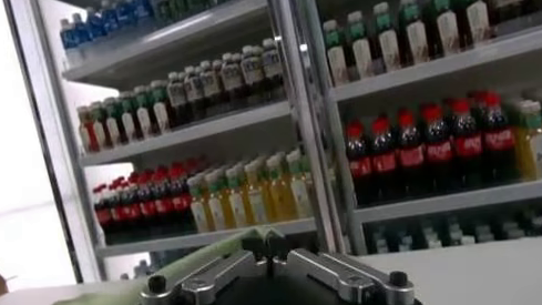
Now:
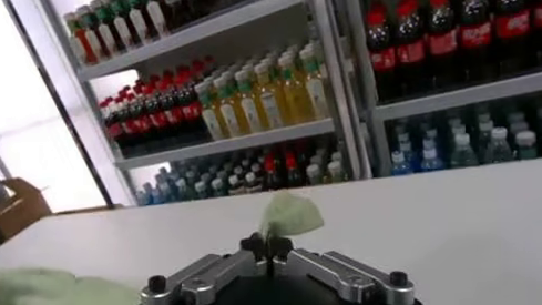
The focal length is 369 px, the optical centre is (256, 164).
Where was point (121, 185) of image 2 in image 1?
[95, 275]
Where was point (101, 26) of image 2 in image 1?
[109, 119]
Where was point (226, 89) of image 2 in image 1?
[216, 184]
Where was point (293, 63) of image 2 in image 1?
[280, 165]
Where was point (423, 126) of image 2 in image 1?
[399, 234]
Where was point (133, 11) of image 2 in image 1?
[141, 109]
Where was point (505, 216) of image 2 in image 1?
[463, 288]
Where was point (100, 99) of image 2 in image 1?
[93, 186]
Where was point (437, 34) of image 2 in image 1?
[406, 149]
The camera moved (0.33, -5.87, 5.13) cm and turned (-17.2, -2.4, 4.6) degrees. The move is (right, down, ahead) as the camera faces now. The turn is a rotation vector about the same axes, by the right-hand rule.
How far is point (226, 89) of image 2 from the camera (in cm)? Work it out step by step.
Same point in image 1: (216, 184)
Lens distortion: small
Corrected for the turn = (216, 184) rotated by (17.2, 2.4, -4.6) degrees = (228, 74)
Parallax in y = 74 − 89 = -15 px
Pixels from centre = 74 − 164 = -90 px
Depth = (focal length × move down − pixels from centre × move ahead) / parallax = (369 × (-5.87) − (-90) × 5.13) / (-15) = (-2166.03 − (-461.7)) / (-15) = -1704.33 / (-15) = 113.6 cm
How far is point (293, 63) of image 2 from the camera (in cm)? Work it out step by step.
Same point in image 1: (280, 165)
Lens distortion: small
Corrected for the turn = (280, 165) rotated by (17.2, 2.4, -4.6) degrees = (293, 48)
Parallax in y = 48 − 63 = -15 px
Pixels from centre = 48 − 164 = -116 px
Depth = (focal length × move down − pixels from centre × move ahead) / parallax = (369 × (-5.87) − (-116) × 5.13) / (-15) = (-2166.03 − (-595.08)) / (-15) = -1570.95 / (-15) = 104.7 cm
